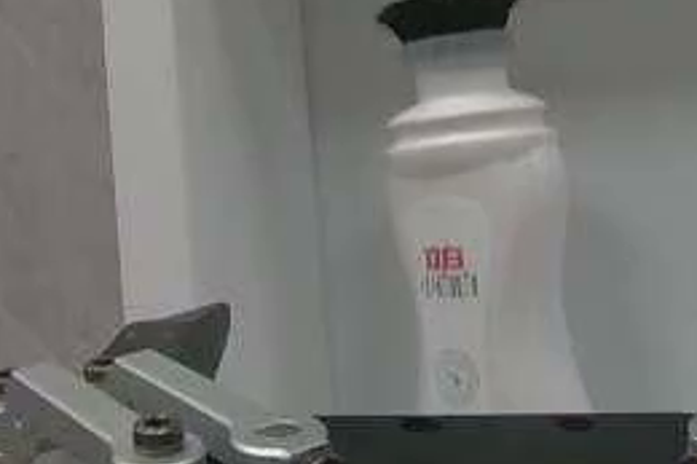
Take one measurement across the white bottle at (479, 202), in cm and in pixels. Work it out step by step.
Actual span ≈ 4.1 cm
Endpoints: (389, 213), (568, 193)
Span in the image = √((568 − 389)² + (213 − 193)²) = 180 px
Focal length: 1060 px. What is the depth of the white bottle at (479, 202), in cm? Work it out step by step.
Distance = focal length × actual span ÷ span in the image = 1060 × 4.1 ÷ 180 = 24.1 cm
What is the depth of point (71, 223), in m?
0.343
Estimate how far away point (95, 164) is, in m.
0.342
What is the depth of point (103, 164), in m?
0.341
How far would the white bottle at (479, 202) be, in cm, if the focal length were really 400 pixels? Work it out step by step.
Distance = focal length × actual span ÷ span in the image = 400 × 4.1 ÷ 180 = 9.1 cm
